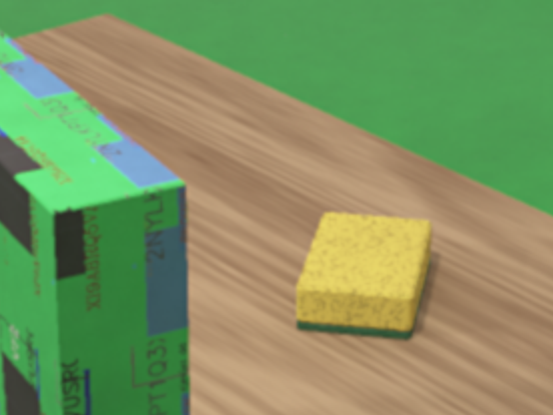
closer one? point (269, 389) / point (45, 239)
Point (269, 389) and point (45, 239) differ in depth, and the closer of them is point (45, 239).

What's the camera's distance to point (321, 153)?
The picture puts point (321, 153) at a depth of 1.59 m.

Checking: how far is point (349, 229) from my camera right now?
Point (349, 229) lies at roughly 1.40 m from the camera.

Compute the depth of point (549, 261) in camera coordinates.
The depth of point (549, 261) is 1.43 m.

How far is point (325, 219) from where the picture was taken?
From the lens, point (325, 219) is about 1.41 m away.

